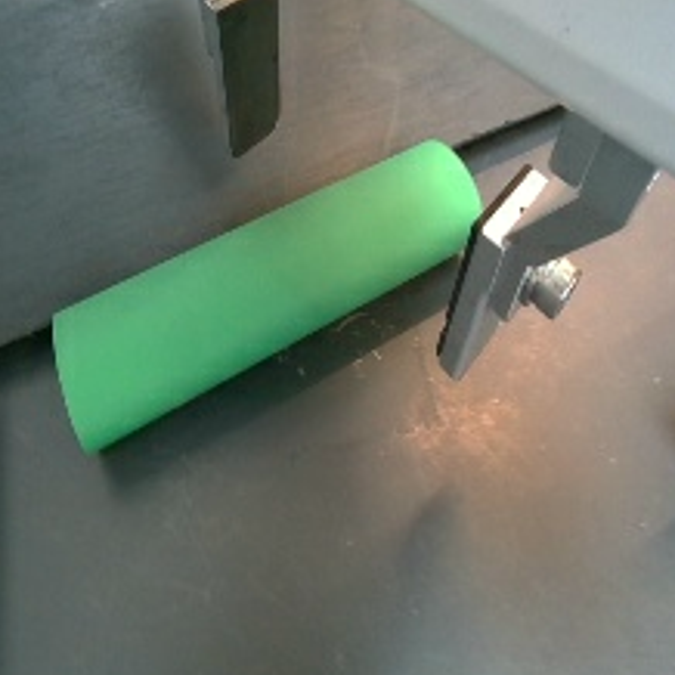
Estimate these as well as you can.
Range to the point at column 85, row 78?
Roughly 0.176 m.
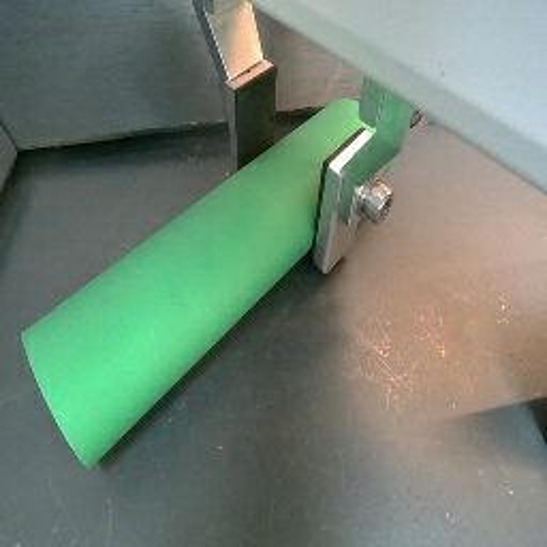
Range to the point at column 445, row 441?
Roughly 0.108 m.
